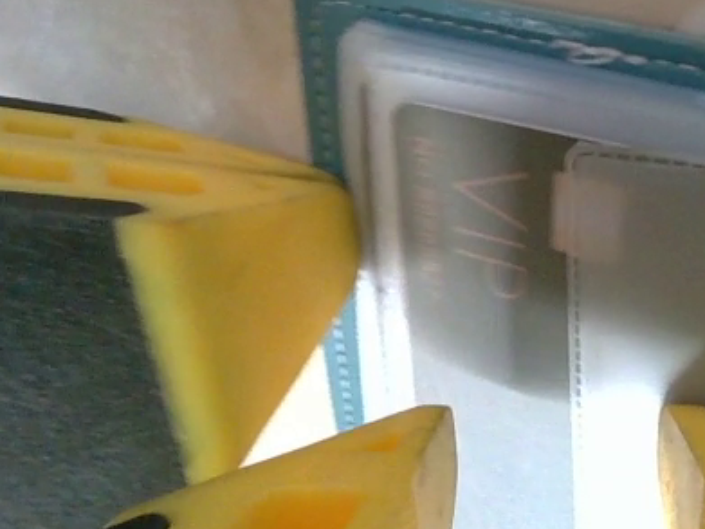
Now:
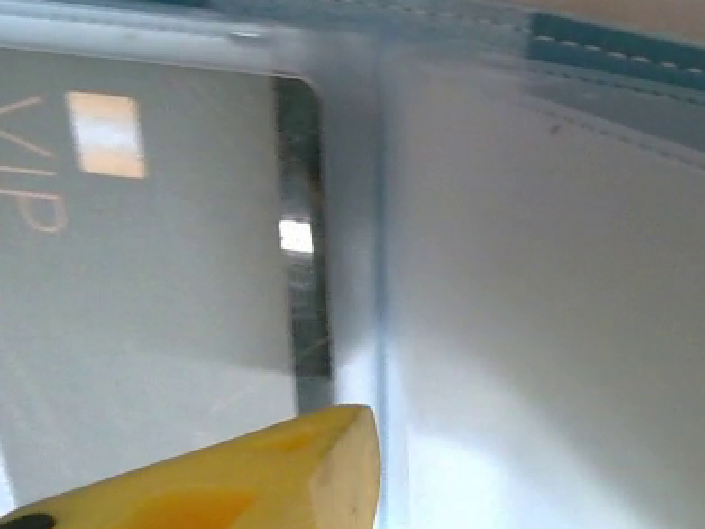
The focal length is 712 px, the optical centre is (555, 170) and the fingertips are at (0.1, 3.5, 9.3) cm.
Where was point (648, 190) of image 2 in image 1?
out of view
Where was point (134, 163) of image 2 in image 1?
[608, 248]
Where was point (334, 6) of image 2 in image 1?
out of view
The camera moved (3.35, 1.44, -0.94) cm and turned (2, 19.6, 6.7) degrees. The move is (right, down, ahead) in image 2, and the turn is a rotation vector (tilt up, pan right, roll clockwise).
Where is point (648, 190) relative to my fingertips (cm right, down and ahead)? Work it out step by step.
Match in image 1: out of view, so can't triangulate
Depth by eye ≈ 7.9 cm
Right of the camera = (x - centre x) × depth / focal length = (648 - 555) × 7.9 / 712 = 1.0 cm
Down from the camera = (y - centre y) × depth / focal length = (190 - 170) × 7.9 / 712 = 0.2 cm
Offset = (right, down, depth) - fingertips = (1.0, 0.2, 7.9) - (0.1, 3.5, 9.3) = (0.9, -3.3, -1.4) cm
Between the fingers? no
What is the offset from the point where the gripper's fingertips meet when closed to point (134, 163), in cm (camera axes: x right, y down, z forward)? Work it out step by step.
Match in image 1: (608, 248)
Lens distortion: small
With the camera's turn undone = (608, 248) rotated by (-2, -19.6, -6.7) degrees = (371, 284)
Shift in x = 371 - 134 = 237 px
Pixels from centre = 371 - 555 = -184 px
Depth = (focal length × move right - pixels from centre × move ahead) / shift = (712 × 3.35 - (-184) × (-0.94)) / 237 = (2385.2 - 172.96) / 237 = 2212.24 / 237 = 9.3 cm
Right of the camera = (x - centre x) × depth / focal length = (134 - 555) × 9.3 / 712 = -5.5 cm
Down from the camera = (y - centre y) × depth / focal length = (163 - 170) × 9.3 / 712 = -0.1 cm
Offset = (right, down, depth) - fingertips = (-5.5, -0.1, 9.3) - (0.1, 3.5, 9.3) = (-5.6, -3.6, 0.0) cm
Between the fingers? no
